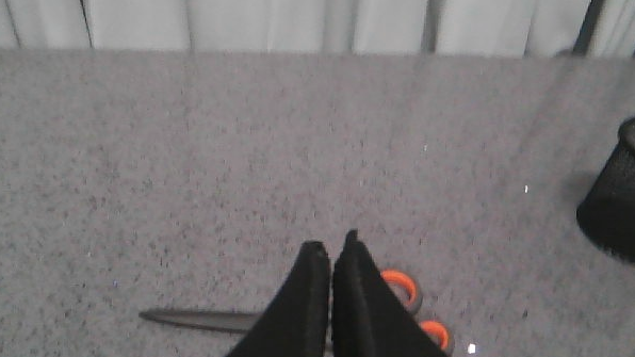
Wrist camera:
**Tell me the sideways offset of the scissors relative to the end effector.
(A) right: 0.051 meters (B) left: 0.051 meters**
A

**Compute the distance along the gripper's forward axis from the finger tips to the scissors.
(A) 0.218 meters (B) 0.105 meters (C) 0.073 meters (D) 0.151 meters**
A

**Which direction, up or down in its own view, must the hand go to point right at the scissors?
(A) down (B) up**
A

